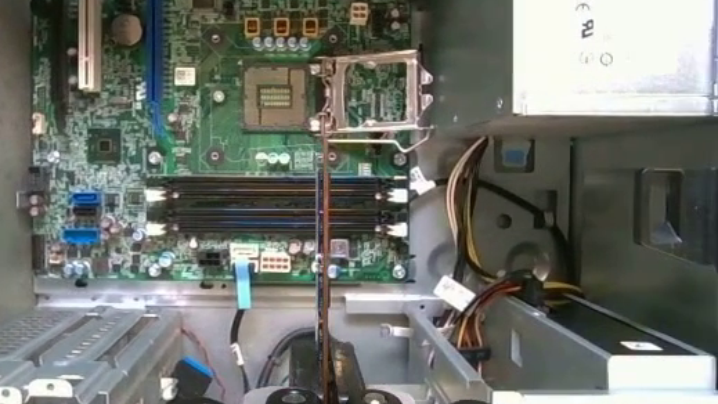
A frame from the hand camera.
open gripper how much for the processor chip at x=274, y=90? 40 mm.
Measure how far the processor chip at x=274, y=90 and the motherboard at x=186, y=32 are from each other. 68 mm.
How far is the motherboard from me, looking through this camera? 350 mm.
